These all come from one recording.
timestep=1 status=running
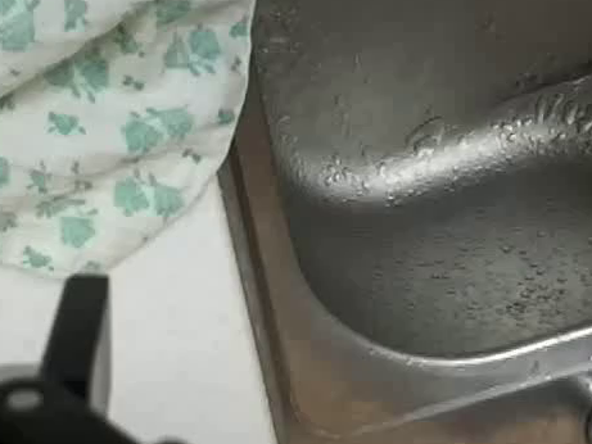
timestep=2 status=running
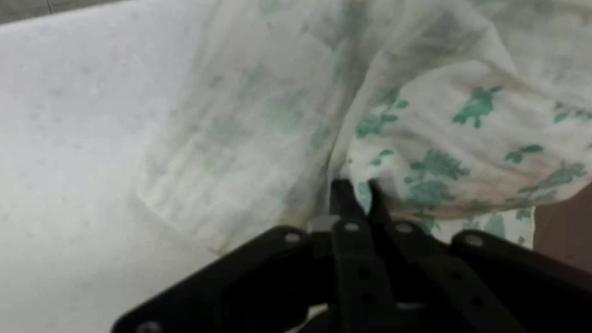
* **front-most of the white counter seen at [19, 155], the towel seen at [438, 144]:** The towel
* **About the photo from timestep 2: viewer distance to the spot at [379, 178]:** 15 cm
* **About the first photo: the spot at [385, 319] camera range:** 50 cm
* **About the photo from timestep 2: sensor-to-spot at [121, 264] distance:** 19 cm
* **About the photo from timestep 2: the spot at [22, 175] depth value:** 17 cm
